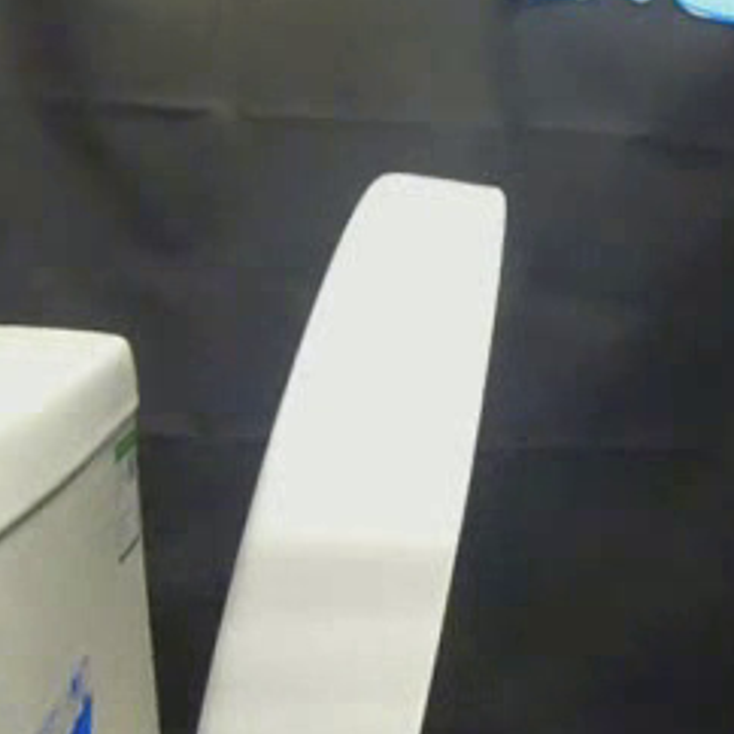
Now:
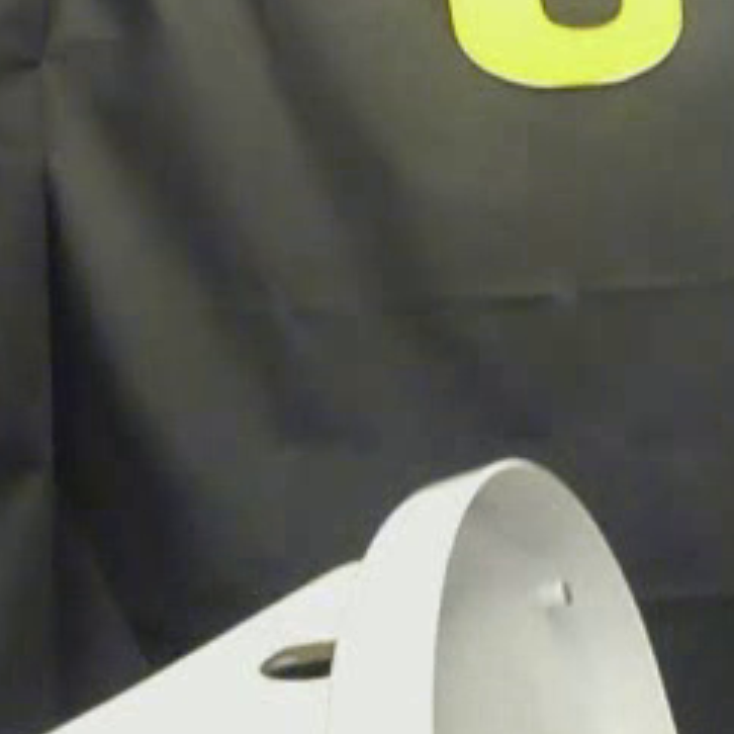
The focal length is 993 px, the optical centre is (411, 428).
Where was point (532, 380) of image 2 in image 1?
[172, 195]
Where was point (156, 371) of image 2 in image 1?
out of view
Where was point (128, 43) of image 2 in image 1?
out of view
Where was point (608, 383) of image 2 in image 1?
[241, 214]
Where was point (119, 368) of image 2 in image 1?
out of view
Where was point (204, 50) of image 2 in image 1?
out of view
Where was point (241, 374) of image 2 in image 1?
out of view
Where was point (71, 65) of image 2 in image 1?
out of view
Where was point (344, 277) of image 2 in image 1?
out of view
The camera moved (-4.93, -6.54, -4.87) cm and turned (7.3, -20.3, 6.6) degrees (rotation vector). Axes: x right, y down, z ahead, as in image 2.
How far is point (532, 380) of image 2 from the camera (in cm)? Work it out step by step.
Match in image 1: (172, 195)
Lens distortion: too large to triangulate
Estimated depth ≈ 105.1 cm
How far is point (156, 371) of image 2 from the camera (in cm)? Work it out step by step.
Match in image 1: out of view, so can't triangulate
Estimated depth ≈ 107.2 cm
